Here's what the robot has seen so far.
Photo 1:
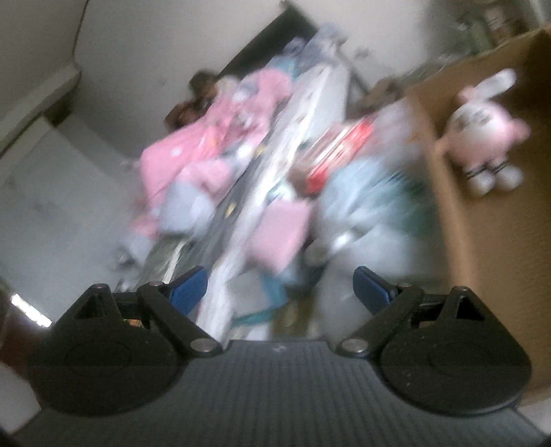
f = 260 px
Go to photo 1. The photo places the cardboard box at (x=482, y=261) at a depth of 200 millimetres.
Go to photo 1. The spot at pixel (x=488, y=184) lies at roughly 230 millimetres from the camera.
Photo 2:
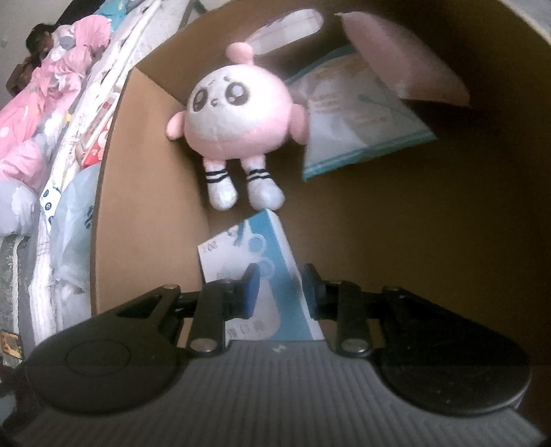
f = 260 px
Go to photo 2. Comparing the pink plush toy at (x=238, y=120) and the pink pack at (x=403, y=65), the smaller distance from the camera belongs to the pink pack.
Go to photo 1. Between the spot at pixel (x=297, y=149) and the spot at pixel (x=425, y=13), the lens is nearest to the spot at pixel (x=297, y=149).
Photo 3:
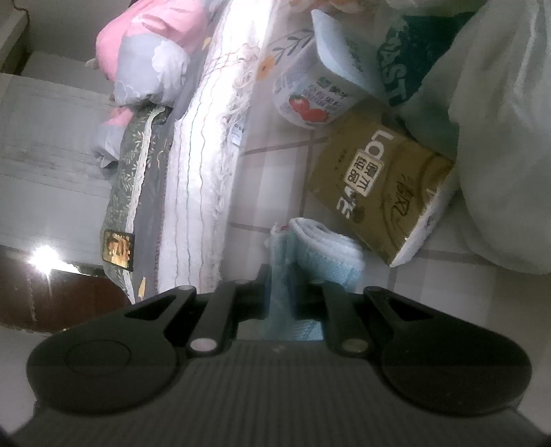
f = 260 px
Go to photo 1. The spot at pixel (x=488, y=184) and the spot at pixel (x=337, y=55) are 1547 millimetres apart.
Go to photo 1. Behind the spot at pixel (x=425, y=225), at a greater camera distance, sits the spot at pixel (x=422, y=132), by 44 millimetres.
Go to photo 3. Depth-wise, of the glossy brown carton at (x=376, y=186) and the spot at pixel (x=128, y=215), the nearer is the glossy brown carton at (x=376, y=186).
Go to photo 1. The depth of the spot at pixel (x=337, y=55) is 1423 millimetres.
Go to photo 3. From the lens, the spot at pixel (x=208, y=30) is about 455 millimetres away.
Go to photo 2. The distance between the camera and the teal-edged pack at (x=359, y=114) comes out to 169 millimetres.
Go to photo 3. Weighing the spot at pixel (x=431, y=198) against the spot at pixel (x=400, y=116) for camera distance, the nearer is the spot at pixel (x=431, y=198).
